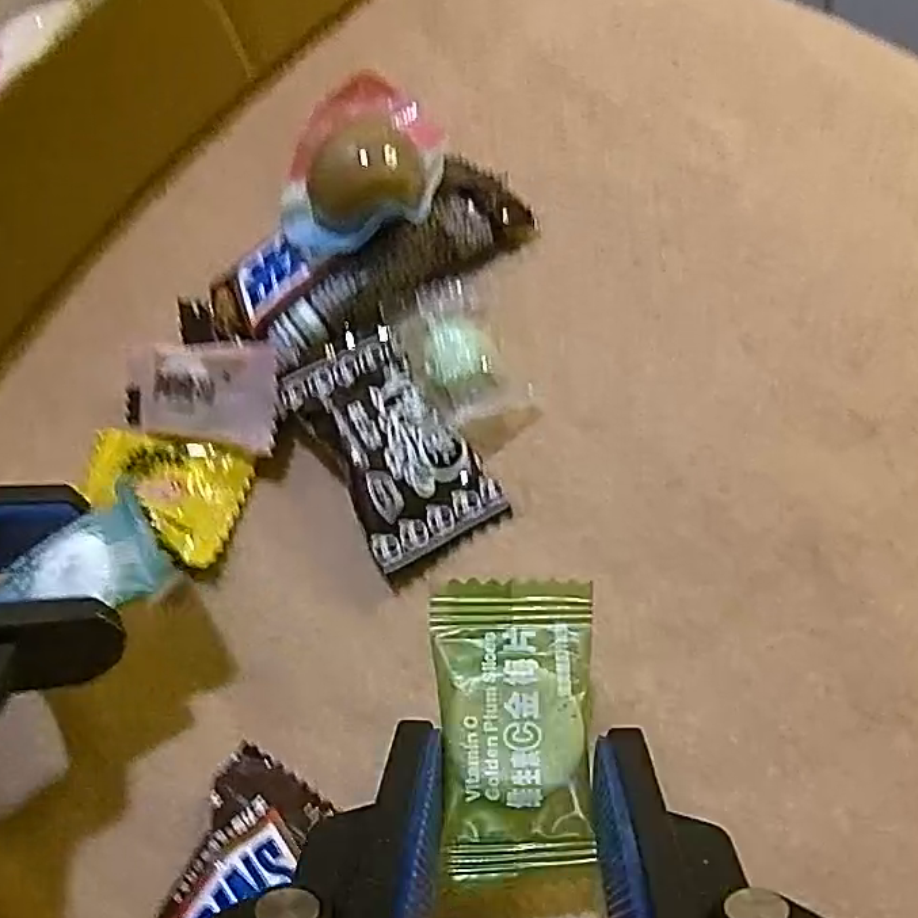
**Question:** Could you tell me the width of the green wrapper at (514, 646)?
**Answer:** 2.1 cm

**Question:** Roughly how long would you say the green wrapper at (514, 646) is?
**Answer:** 4.3 cm

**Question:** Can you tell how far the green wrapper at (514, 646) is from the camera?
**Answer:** 12.2 cm

